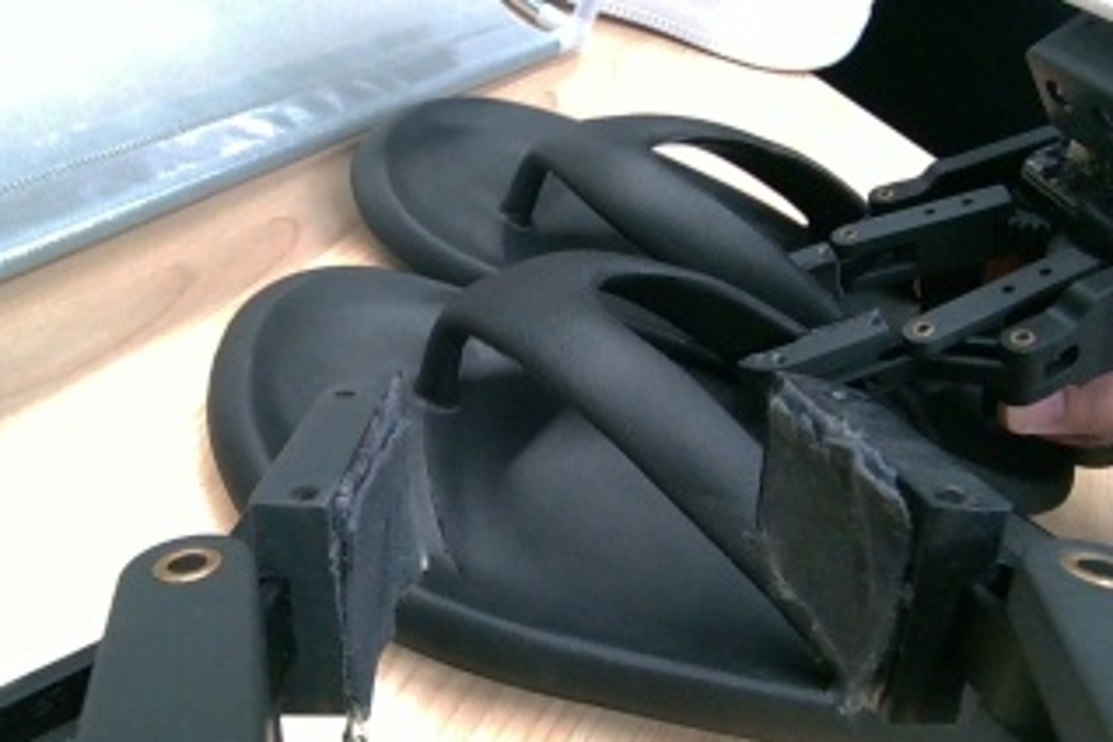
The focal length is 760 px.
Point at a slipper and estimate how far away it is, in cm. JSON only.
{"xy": [586, 596], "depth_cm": 18.3}
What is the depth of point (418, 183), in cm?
26.0
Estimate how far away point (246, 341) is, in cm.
19.8
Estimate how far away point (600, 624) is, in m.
0.177
